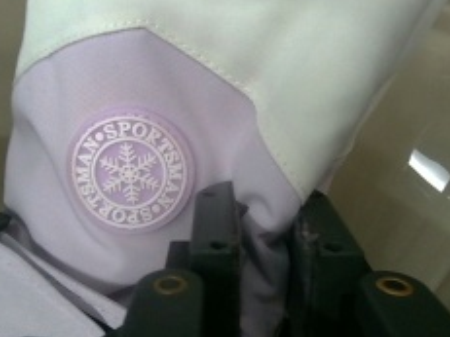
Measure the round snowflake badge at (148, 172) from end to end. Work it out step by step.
Real size ≈ 2.5 cm
Opposite edges: (71, 172), (191, 172)
Apparent size = 191 − 71 = 120 px
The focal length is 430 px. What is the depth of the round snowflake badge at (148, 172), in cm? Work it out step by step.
Depth = focal length × real size ÷ apparent size = 430 × 2.5 ÷ 120 = 9.0 cm
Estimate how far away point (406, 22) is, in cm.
8.0
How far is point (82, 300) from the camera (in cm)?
8.6
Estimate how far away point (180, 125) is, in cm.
8.8
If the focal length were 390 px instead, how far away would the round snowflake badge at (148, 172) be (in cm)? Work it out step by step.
Depth = focal length × real size ÷ apparent size = 390 × 2.5 ÷ 120 = 8.1 cm
